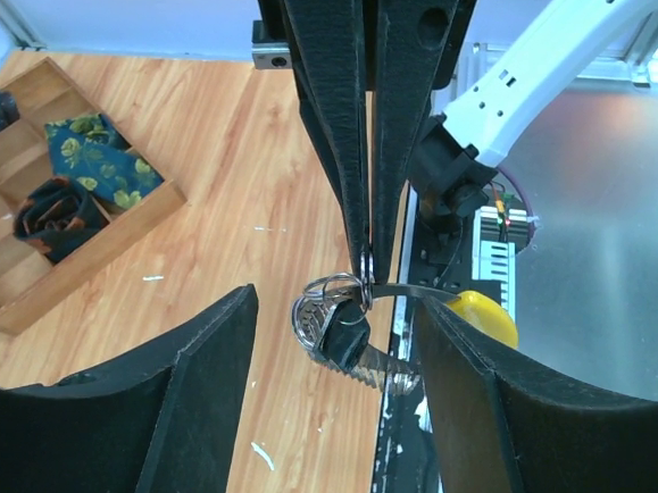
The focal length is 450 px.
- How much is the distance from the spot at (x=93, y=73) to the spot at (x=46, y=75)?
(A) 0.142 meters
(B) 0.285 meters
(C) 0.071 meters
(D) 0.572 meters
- C
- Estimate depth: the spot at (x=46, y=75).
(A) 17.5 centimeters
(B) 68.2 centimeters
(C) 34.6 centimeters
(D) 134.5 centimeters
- B
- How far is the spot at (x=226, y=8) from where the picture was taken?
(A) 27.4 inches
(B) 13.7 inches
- A
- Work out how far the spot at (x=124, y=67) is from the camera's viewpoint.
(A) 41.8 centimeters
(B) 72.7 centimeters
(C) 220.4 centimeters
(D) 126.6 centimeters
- B
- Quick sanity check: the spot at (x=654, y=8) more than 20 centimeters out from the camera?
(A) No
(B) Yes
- B
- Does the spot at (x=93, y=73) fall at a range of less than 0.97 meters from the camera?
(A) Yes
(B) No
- A
